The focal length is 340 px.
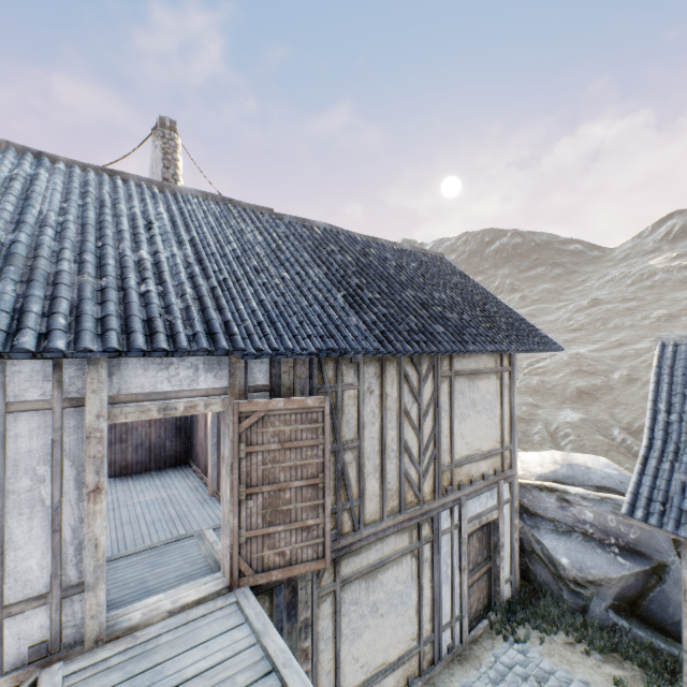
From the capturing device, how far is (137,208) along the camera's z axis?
5219mm

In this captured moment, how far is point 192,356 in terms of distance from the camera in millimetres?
3910

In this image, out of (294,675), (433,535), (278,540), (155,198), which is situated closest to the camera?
(294,675)

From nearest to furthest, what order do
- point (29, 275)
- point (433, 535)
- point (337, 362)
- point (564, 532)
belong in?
point (29, 275) < point (337, 362) < point (433, 535) < point (564, 532)

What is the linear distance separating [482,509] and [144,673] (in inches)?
248

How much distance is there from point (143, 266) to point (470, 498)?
696 cm

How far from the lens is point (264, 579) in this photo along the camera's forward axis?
414 cm

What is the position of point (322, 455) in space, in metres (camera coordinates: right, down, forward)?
(-0.27, 1.45, 4.43)

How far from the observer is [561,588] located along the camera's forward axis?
25.5 ft

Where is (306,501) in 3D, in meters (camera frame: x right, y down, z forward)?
(-0.47, 2.00, 4.34)

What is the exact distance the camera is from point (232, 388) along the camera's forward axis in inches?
162

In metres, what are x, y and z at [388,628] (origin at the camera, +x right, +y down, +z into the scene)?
(0.73, 4.65, 5.61)

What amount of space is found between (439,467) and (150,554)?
483cm

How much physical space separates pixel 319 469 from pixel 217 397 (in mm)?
1571

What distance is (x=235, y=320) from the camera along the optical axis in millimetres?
3975

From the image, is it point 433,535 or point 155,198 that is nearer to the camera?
point 155,198

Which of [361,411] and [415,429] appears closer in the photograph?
[361,411]

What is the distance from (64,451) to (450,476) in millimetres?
5962

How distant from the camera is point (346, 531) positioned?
16.9ft

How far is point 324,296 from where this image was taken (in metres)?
5.31

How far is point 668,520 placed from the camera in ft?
17.4

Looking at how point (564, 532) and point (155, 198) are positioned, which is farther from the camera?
point (564, 532)

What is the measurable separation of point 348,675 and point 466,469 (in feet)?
12.6
